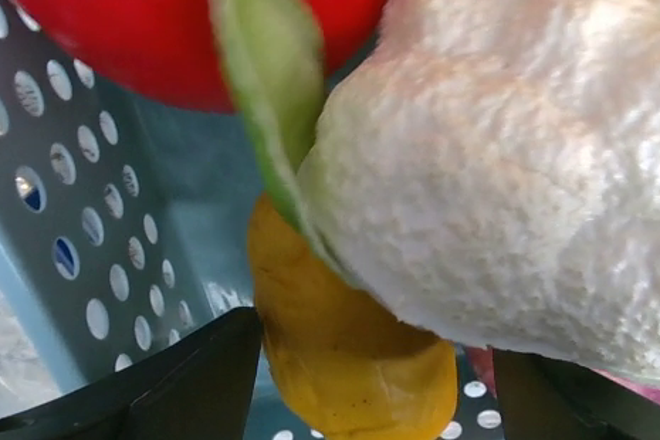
Taken left-right from the claw, the cauliflower seen at [562, 154] is located 2.9 centimeters right.
Taken left-right from the claw, the basket seen at [23, 196] is located 5.9 centimeters left.
The distance between the camera and the cauliflower seen at [562, 154] comes out to 7.6 centimeters.
